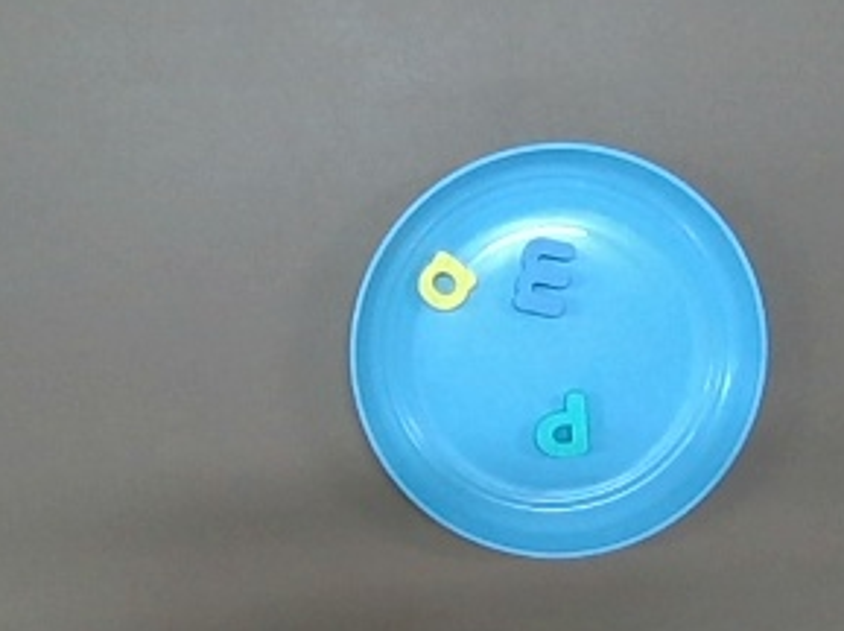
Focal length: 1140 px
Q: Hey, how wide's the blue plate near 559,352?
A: 19.5 cm
